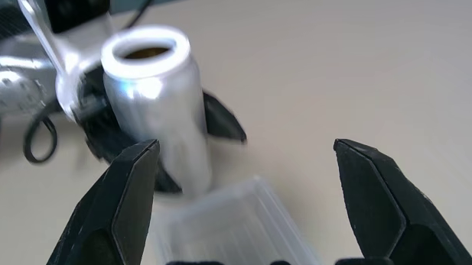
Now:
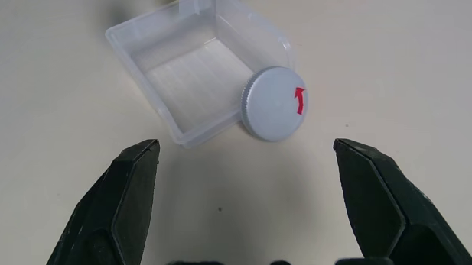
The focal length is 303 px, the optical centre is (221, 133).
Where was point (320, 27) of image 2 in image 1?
hidden
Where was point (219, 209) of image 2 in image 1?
out of view
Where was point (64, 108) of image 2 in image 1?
hidden
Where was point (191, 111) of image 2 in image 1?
out of view
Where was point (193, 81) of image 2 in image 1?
[225, 253]
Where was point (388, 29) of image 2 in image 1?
hidden
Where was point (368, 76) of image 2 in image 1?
out of view
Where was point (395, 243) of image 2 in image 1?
on the gripper
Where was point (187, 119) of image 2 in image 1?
out of view
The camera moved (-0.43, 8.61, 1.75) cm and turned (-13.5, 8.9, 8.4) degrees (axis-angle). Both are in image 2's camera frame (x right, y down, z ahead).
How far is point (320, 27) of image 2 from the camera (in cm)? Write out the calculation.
Match in image 1: hidden, so can't triangulate
Depth by eye ≈ 28.7 cm
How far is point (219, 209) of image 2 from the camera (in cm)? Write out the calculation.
Match in image 1: out of view, so can't triangulate
Depth by eye ≈ 19.8 cm
